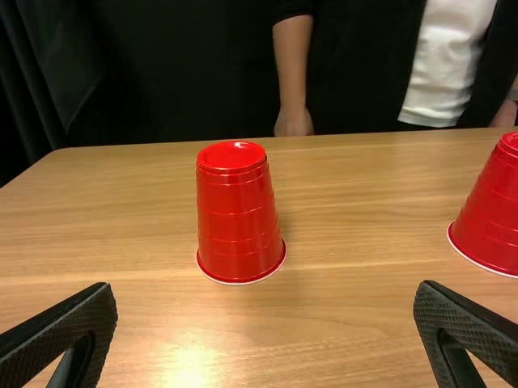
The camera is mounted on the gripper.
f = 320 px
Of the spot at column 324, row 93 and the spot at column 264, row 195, the spot at column 324, row 93 is lower.
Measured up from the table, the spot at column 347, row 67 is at 110 mm.
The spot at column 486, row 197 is 67 mm above the table.
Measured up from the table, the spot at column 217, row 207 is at 79 mm.
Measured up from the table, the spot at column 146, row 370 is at 0 mm.
